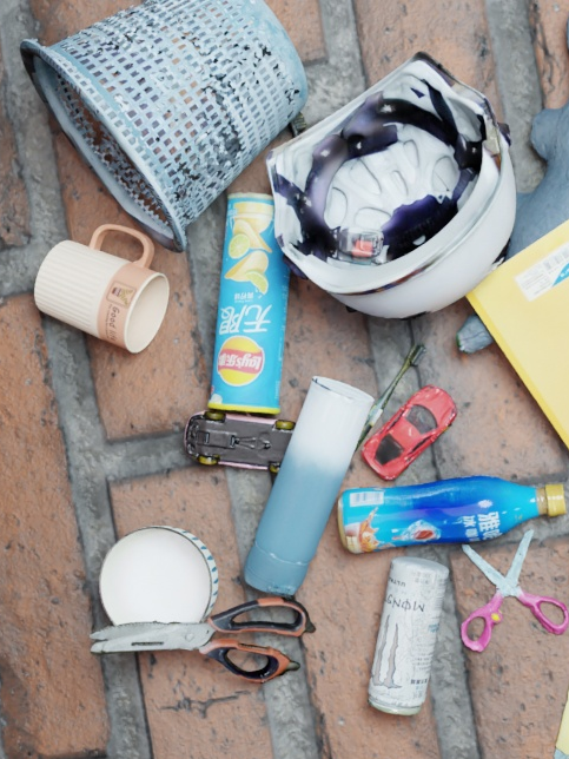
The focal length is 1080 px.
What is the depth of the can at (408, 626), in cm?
106.4
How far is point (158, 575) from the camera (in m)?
1.057
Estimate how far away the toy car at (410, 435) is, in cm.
107.5
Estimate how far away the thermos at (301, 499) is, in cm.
106.0
